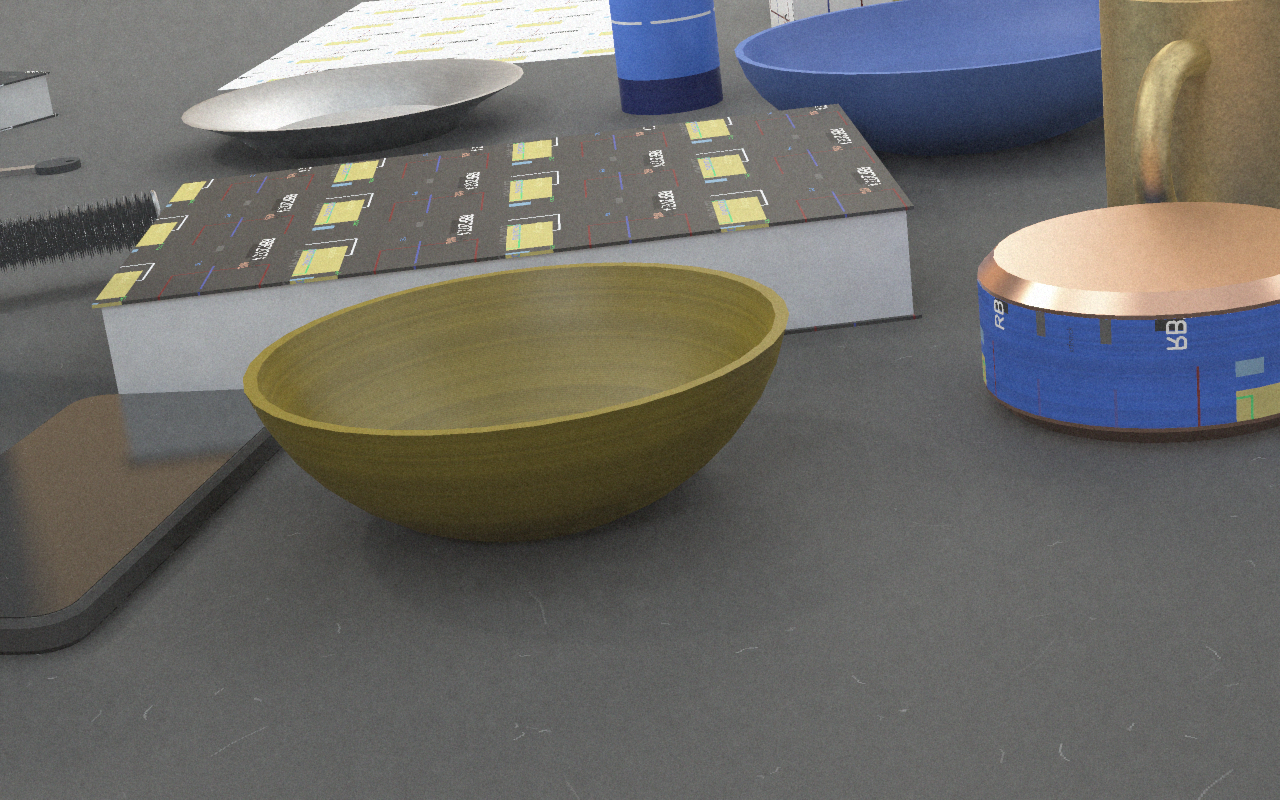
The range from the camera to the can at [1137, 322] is 18 in.
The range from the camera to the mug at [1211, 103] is 22 in.
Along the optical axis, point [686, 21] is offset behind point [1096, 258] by 15 in.
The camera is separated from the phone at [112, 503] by 19 in.
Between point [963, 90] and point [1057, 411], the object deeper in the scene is point [963, 90].
